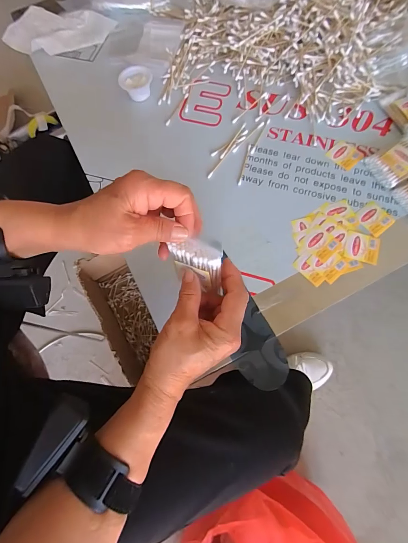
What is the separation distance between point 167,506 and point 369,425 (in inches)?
25.95

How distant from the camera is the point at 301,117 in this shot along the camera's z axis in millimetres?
454

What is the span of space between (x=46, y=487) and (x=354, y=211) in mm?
456

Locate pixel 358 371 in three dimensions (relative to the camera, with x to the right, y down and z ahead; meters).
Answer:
(0.404, 0.263, 0.754)

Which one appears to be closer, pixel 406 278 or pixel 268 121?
pixel 268 121

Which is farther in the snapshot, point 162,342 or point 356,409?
point 356,409

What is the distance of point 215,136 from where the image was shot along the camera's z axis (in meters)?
0.45

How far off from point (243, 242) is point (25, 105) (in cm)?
114.3

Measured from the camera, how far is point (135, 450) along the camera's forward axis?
23.5 cm

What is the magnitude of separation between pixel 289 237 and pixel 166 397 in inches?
10.19

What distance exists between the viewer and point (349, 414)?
2.384 feet

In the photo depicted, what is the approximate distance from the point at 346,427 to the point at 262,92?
768 millimetres

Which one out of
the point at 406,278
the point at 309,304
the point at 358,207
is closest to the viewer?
the point at 309,304

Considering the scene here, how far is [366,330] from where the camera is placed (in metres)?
0.79

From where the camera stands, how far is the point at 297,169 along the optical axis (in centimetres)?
42.7

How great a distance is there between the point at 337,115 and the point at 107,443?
0.52m

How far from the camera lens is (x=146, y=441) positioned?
24.0cm

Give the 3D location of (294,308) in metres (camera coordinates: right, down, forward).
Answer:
(0.115, 0.047, 0.364)

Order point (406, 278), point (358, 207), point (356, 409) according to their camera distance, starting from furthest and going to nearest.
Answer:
point (406, 278) > point (356, 409) > point (358, 207)

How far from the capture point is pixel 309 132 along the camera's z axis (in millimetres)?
444

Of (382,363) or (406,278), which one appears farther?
(406,278)

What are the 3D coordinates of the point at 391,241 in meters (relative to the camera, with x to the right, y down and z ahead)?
(0.250, -0.040, 0.384)

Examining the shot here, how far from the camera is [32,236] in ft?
0.78
